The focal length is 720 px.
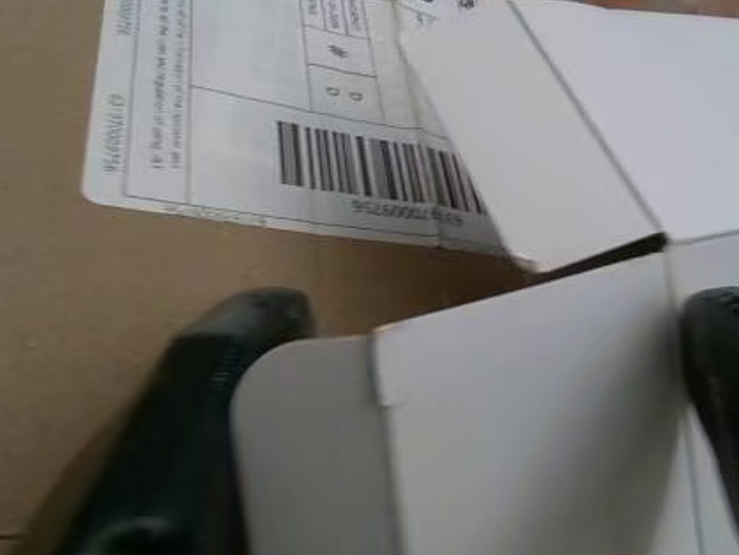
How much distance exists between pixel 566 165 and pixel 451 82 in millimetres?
29

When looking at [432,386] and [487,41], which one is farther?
[487,41]

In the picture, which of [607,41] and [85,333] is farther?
[607,41]

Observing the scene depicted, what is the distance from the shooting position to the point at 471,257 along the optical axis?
140 mm

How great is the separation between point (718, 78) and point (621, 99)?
33mm

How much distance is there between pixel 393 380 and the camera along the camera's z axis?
0.226 ft

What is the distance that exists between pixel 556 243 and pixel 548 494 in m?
0.036

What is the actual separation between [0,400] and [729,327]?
0.299 ft

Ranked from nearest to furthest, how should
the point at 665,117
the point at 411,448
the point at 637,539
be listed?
1. the point at 411,448
2. the point at 637,539
3. the point at 665,117

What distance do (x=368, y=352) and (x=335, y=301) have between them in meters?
0.055

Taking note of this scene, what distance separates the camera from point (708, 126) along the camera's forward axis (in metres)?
0.122

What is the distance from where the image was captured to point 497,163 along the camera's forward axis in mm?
113

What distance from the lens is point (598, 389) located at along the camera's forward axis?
8.8 centimetres

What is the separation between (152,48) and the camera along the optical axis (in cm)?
13.7

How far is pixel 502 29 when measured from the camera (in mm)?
126

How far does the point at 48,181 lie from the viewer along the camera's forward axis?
11.5 cm

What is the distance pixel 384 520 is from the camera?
2.70 inches

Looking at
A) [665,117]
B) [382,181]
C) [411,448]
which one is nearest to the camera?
[411,448]

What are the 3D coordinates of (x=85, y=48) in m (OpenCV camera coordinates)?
(-0.050, -0.041, 0.131)

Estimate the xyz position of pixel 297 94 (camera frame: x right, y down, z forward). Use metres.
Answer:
(-0.014, -0.037, 0.144)

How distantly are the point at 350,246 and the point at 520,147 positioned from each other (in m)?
0.036

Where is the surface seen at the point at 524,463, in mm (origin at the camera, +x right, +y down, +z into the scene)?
(17, 21, 79)

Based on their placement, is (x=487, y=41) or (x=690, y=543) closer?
(x=690, y=543)
